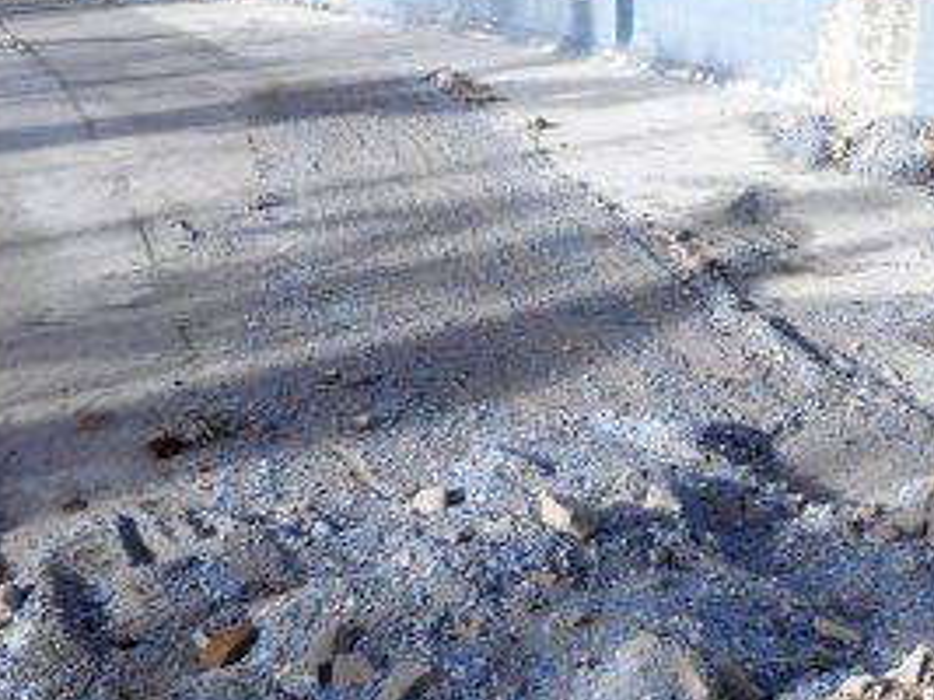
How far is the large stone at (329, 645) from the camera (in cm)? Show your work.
Edge pixels: (347, 619), (307, 673)
True size ≈ 23.7 cm
Size in pixels = √((347 − 307)² + (673 − 619)²) = 67 px
Focal length ≈ 1580 px
Depth = focal length × true size / size in pixels = 1580 × 23.7 / 67 = 558.9 cm
